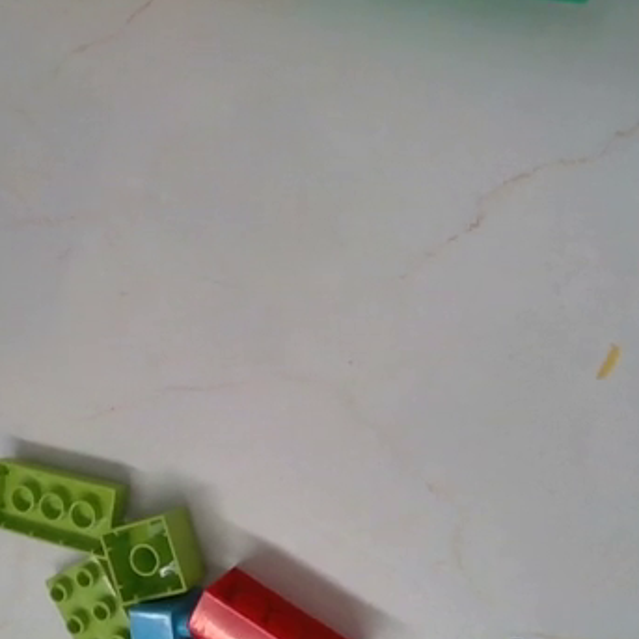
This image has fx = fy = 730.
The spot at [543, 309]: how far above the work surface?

0.0 inches.

